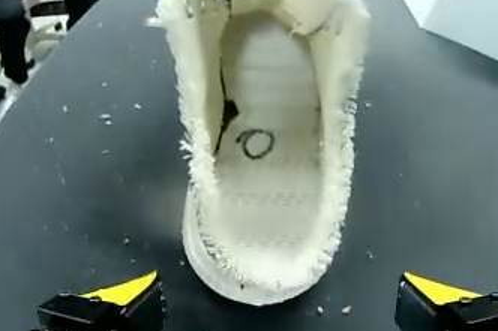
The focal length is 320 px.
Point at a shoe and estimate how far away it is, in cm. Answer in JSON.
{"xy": [263, 101], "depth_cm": 20.6}
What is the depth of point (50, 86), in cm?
20.1
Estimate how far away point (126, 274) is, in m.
0.142
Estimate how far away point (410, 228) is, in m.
0.191
